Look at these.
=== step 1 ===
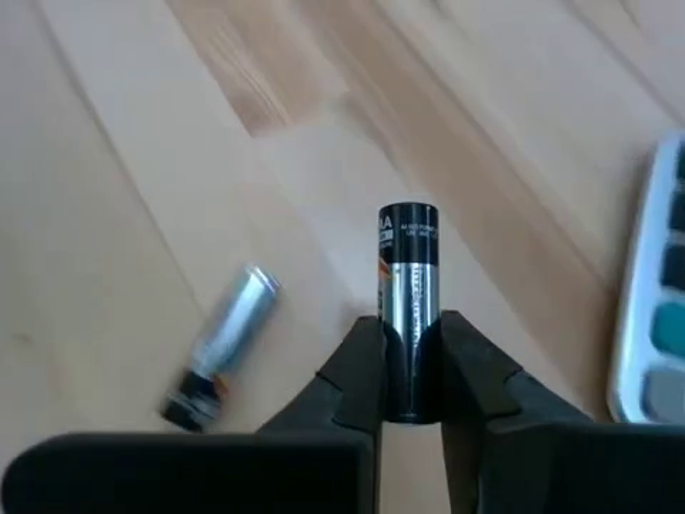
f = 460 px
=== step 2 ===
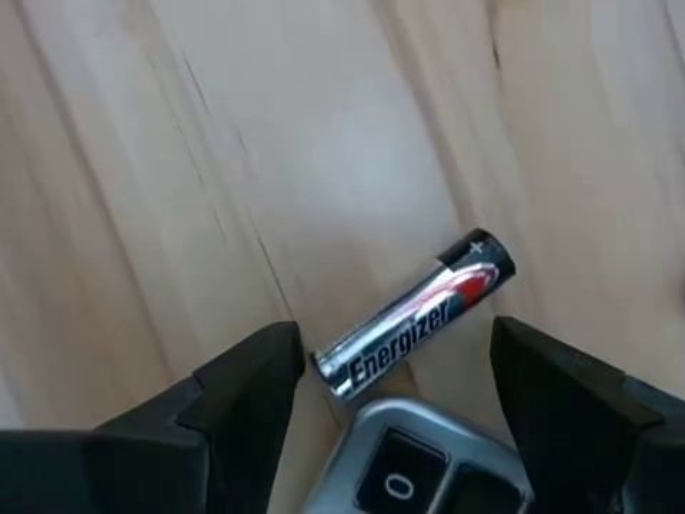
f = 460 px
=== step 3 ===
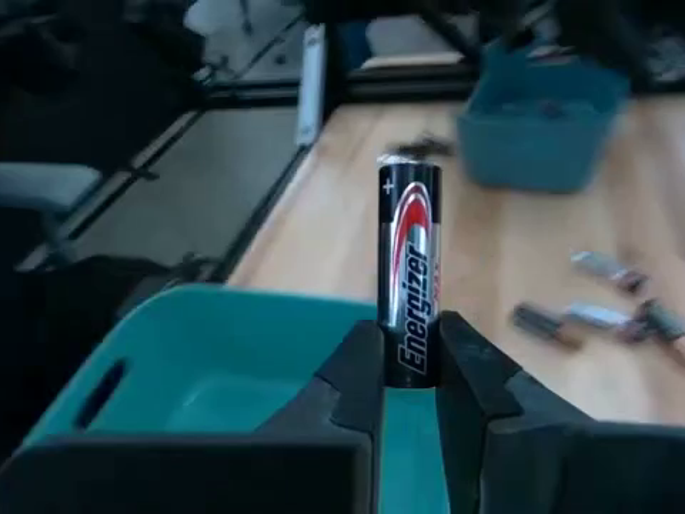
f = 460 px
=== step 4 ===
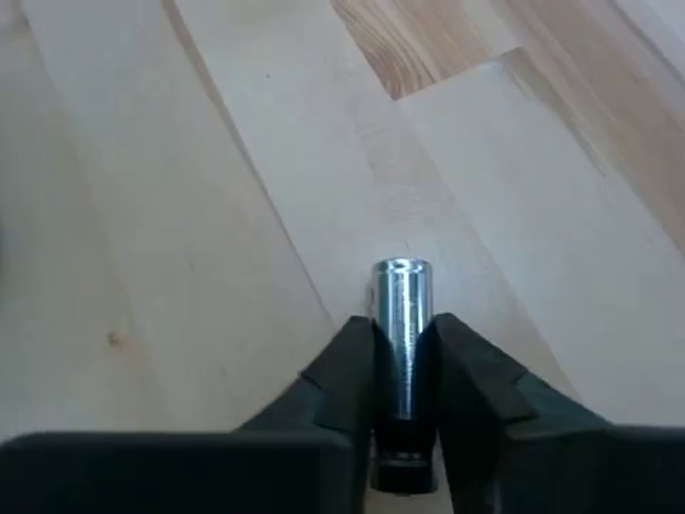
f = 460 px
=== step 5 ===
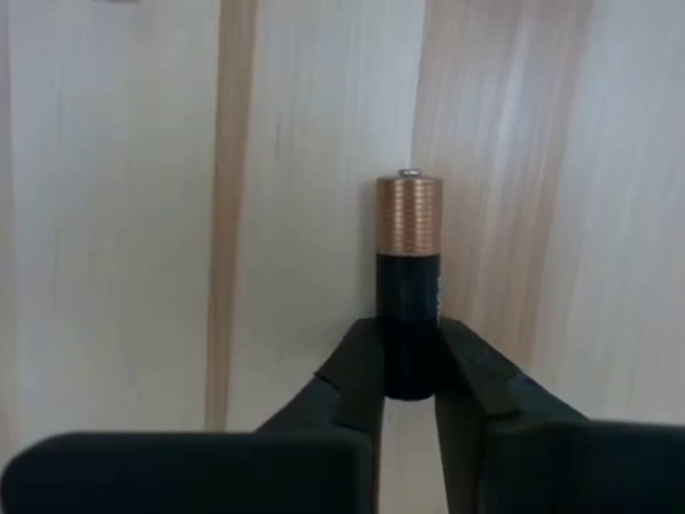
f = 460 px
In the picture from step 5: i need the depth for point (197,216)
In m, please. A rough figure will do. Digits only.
0.10
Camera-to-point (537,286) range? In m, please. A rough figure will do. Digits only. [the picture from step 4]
0.10
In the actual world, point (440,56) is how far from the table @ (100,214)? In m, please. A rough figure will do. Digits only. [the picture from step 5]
0.08
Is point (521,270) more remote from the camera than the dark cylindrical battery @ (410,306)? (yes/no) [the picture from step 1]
yes
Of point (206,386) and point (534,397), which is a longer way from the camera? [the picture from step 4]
point (206,386)
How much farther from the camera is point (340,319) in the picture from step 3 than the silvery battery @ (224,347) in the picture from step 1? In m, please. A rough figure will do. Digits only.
0.14
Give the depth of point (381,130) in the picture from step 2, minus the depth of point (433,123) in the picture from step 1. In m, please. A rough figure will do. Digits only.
-0.07
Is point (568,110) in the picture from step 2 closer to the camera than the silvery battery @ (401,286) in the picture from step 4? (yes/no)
no
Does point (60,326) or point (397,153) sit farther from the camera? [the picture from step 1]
point (397,153)
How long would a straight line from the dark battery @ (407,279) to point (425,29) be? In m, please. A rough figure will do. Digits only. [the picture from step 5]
0.05
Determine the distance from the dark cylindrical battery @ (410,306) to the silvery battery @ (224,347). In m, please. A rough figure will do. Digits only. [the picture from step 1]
0.07
